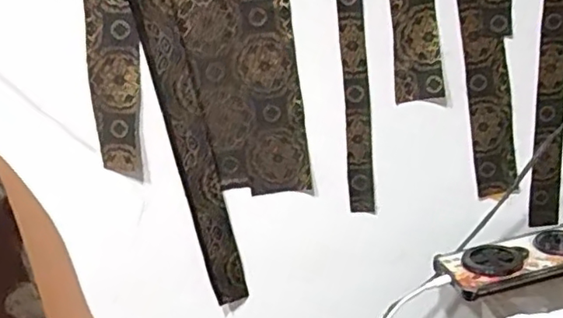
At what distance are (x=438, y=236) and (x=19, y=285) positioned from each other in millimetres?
466

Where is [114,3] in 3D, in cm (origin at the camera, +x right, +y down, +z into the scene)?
(-15.3, -14.3, 57.1)

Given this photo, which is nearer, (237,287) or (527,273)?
(527,273)

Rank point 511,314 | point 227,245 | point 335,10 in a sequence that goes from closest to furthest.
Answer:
point 511,314 → point 335,10 → point 227,245

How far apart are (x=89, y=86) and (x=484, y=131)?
0.398m

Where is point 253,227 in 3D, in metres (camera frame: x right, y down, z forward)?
(-0.029, 0.072, 0.642)

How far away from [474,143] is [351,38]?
0.176 meters

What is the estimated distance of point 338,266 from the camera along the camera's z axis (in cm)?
65.2

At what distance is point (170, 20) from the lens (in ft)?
1.873

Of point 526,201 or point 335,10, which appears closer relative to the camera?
point 335,10

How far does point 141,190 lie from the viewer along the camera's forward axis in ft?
2.040

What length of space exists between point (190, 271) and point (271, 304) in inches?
3.81

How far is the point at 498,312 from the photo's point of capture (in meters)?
0.530

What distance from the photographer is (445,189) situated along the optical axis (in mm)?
625

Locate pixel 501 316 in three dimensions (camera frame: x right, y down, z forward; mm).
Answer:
(197, 140, 526)

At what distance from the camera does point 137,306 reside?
668mm

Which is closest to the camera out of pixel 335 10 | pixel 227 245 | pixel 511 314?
pixel 511 314

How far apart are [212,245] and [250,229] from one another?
0.043 meters

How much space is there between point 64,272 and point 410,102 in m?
0.391

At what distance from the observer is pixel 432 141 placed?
61.5 cm

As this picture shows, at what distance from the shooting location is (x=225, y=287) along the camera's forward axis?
64.9cm

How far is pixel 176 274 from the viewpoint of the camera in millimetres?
646
